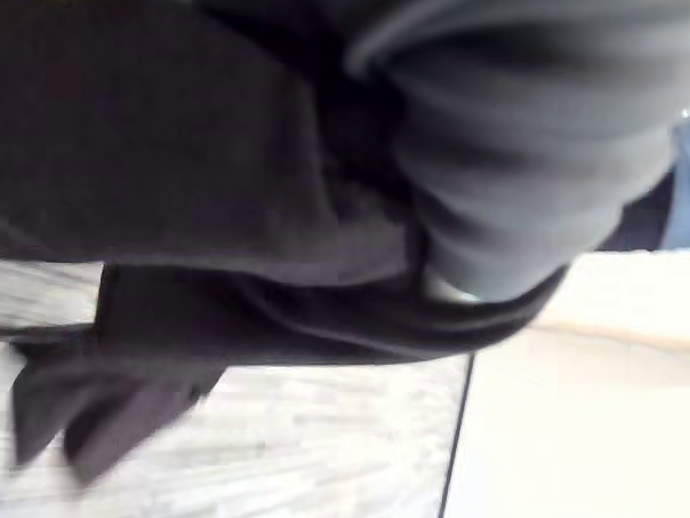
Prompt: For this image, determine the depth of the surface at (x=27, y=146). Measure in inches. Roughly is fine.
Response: 3

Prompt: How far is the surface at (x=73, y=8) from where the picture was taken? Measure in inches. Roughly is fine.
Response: 3

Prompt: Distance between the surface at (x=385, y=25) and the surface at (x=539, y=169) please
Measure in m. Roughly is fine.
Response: 0.03

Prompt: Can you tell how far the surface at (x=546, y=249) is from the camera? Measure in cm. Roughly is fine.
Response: 7

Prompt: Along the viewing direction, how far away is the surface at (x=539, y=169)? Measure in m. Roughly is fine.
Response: 0.06

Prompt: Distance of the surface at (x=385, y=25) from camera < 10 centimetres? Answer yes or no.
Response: yes

